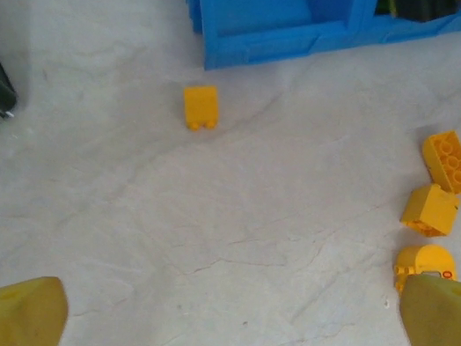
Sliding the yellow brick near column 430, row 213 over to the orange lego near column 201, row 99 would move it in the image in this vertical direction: up.
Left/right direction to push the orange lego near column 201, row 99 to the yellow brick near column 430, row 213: right.
